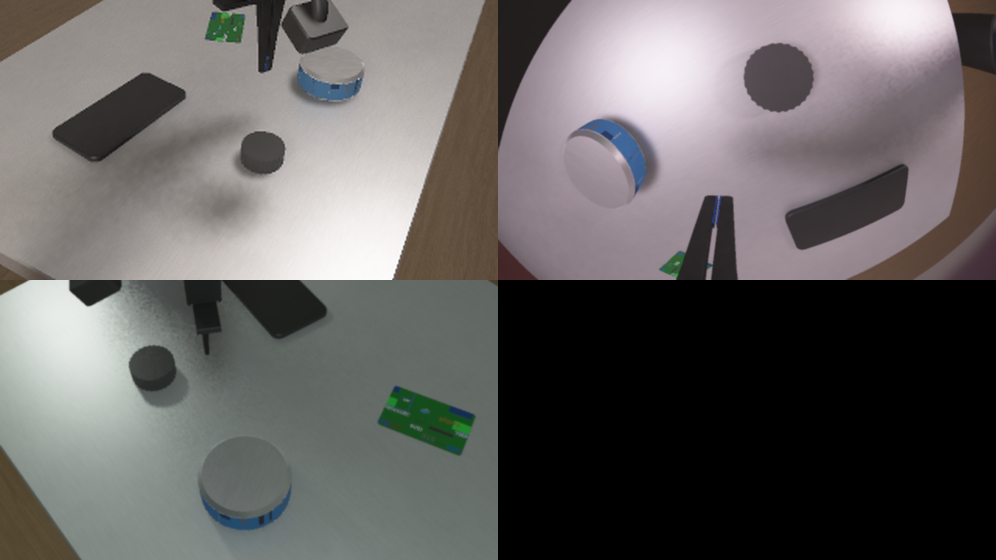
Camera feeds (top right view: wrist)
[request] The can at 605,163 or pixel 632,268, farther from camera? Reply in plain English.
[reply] Of the can at 605,163 and pixel 632,268, the one with the larger depth is pixel 632,268.
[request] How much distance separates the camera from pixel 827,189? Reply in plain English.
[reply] Pixel 827,189 appears at a camera distance of 197 mm.
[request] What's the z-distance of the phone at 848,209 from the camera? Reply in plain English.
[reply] Along the camera's viewing axis, the phone at 848,209 is 200 mm out.
